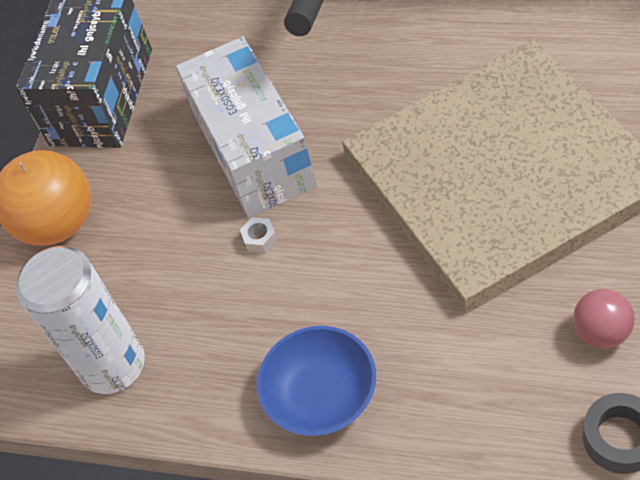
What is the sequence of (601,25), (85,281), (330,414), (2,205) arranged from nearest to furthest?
(85,281) < (330,414) < (2,205) < (601,25)

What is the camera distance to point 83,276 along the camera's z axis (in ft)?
2.282

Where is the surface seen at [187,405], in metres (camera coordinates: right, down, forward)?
(-0.100, 0.125, 0.780)

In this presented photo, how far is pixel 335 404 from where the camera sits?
2.485ft

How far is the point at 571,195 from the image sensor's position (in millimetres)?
805

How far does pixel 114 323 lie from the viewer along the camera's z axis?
2.432 feet

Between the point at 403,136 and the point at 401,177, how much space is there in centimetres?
4.3

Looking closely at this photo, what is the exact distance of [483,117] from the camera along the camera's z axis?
0.861m

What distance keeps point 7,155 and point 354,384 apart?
1644 mm

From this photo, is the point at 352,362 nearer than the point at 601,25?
Yes

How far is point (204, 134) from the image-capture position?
0.925m

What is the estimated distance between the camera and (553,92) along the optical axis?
865mm

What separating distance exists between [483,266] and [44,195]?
1.155ft

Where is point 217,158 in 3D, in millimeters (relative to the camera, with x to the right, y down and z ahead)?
(-89, -71, 903)

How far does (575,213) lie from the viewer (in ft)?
2.608

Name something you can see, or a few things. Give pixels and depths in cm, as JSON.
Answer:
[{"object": "ball", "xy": [603, 318], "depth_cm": 72.3}]

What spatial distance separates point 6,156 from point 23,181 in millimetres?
1462

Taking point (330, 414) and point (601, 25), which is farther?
point (601, 25)
